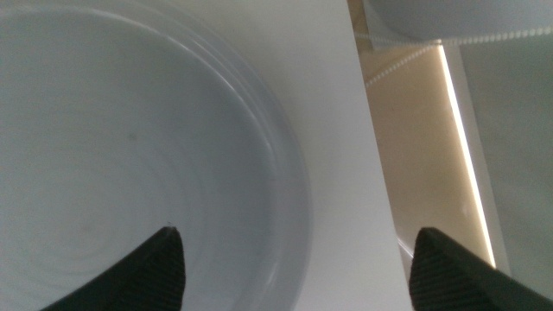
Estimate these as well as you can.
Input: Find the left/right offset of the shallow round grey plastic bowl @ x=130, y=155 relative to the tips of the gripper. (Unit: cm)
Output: left 6.8 centimeters
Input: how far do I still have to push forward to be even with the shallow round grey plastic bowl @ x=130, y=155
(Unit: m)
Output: around 0.053 meters
